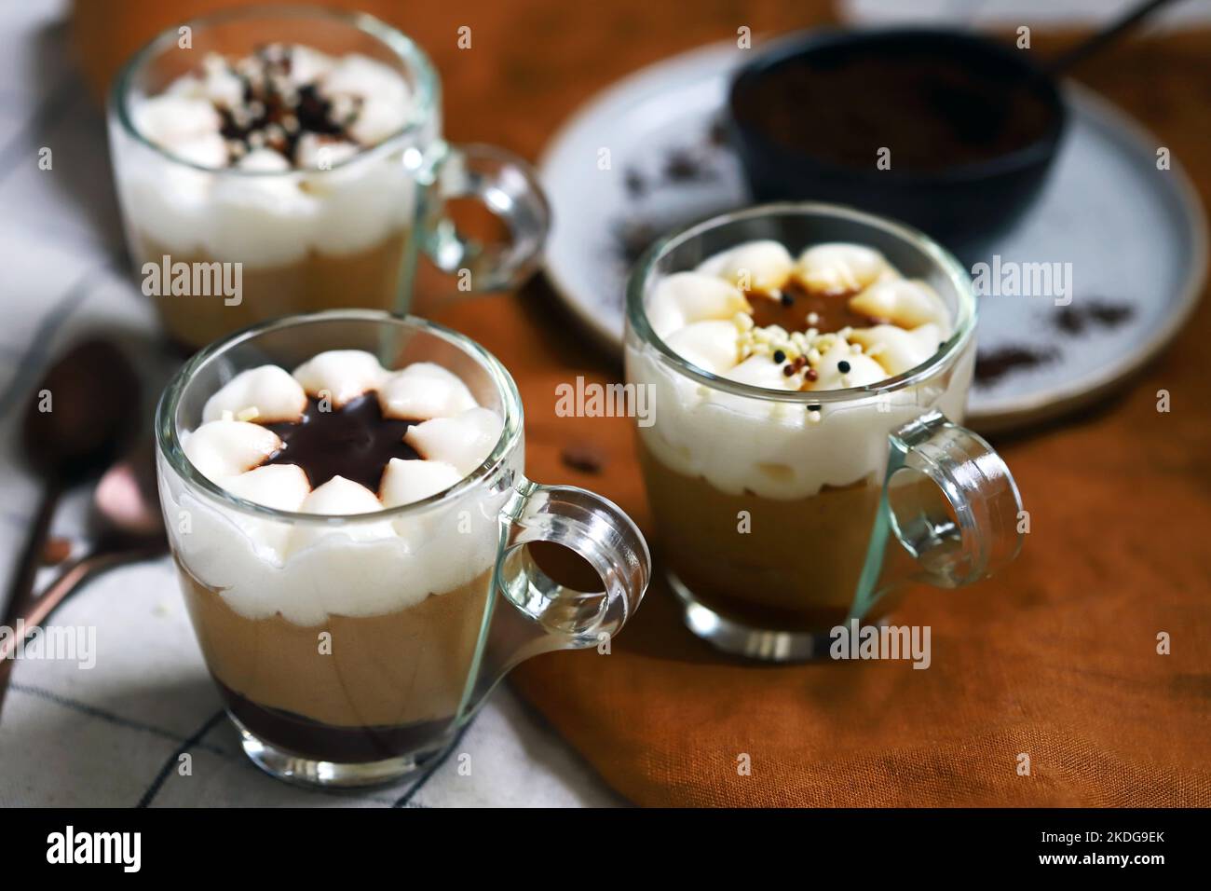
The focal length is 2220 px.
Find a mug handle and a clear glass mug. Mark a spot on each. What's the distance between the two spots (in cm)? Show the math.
Mug handle: pixel (549, 600), depth ~ 49.7 cm
Clear glass mug: pixel (376, 587), depth ~ 46.7 cm
Offset in the image plane ~ 3.6 cm
Depth offset = 49.7 - 46.7 = 3.0 cm
Straight-line distance = sqrt(offset in the image plane**2 + depth offset**2) = sqrt(3.6**2 + 3.0**2) = 4.7 cm
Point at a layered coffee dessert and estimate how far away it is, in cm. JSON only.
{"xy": [339, 555], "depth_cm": 46.0}
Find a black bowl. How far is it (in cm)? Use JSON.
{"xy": [904, 111], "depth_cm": 66.2}
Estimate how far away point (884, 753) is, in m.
0.51
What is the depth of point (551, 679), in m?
0.53
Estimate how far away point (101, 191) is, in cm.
69.5
